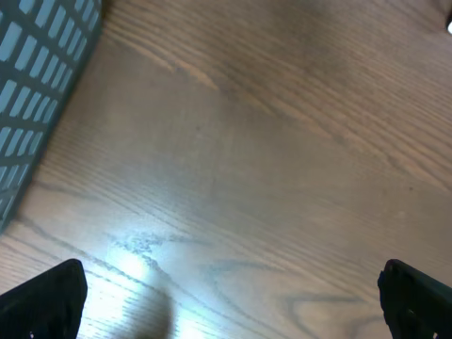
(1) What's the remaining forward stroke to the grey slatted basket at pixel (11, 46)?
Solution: around 16 centimeters
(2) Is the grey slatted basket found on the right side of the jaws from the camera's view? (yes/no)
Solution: no
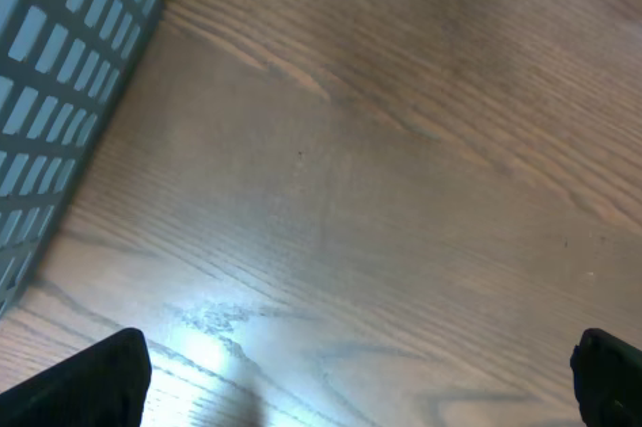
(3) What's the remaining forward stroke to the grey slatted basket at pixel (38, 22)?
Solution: around 16 centimeters
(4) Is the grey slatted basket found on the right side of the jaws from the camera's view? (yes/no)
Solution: no
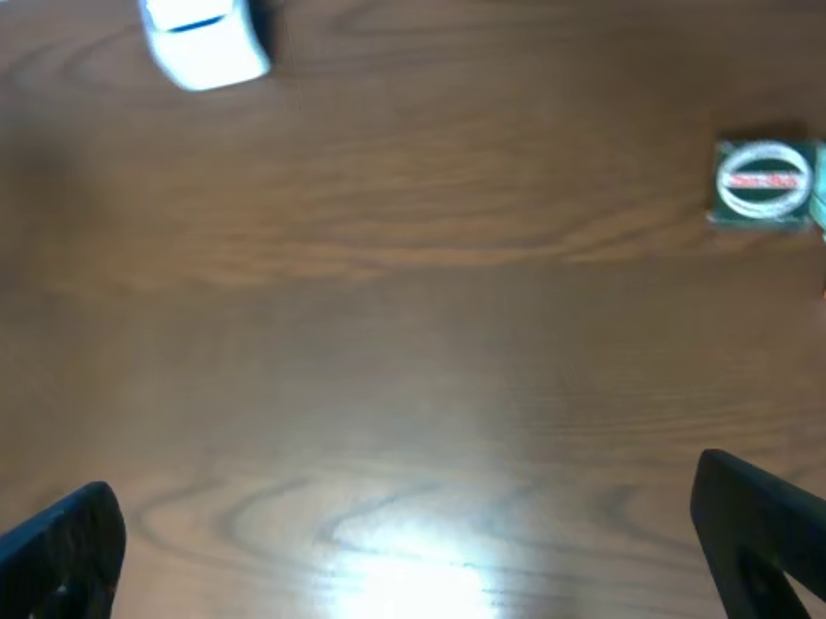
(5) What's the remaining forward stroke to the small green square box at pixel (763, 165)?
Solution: around 35 centimeters
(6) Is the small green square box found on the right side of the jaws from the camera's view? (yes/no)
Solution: yes
